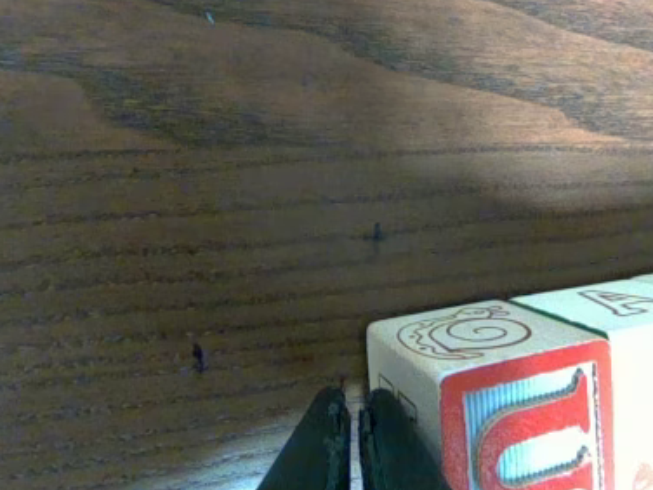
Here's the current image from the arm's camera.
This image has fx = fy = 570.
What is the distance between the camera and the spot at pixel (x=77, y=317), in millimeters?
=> around 93 mm
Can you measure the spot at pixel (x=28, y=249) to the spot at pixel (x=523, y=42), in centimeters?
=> around 9.9 cm
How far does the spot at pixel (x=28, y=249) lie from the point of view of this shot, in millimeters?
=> around 90 mm
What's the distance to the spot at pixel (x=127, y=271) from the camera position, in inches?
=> around 3.7 in
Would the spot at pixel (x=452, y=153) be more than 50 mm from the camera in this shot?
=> yes
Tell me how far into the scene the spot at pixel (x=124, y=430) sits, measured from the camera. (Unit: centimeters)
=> around 9.7 cm
